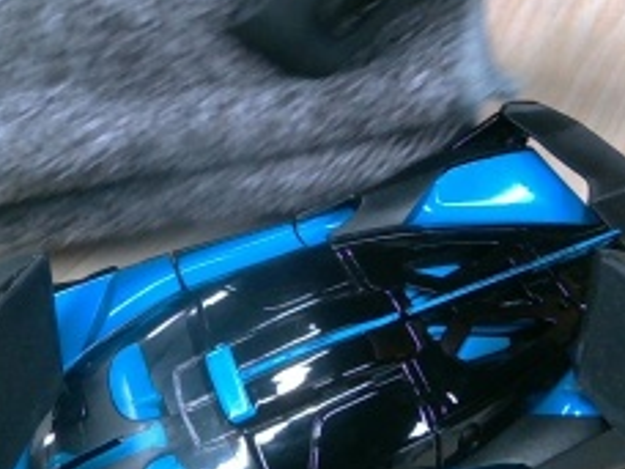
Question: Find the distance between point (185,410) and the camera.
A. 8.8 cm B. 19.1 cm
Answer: A

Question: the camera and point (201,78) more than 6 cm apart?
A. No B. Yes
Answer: B

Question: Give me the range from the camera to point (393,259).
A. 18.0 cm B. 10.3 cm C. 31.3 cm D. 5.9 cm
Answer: B

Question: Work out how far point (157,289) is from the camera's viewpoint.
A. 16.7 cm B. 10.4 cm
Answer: B

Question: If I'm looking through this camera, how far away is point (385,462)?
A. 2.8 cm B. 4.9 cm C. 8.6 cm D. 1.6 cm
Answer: C

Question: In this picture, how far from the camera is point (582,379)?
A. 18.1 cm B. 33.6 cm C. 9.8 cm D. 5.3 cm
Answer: C

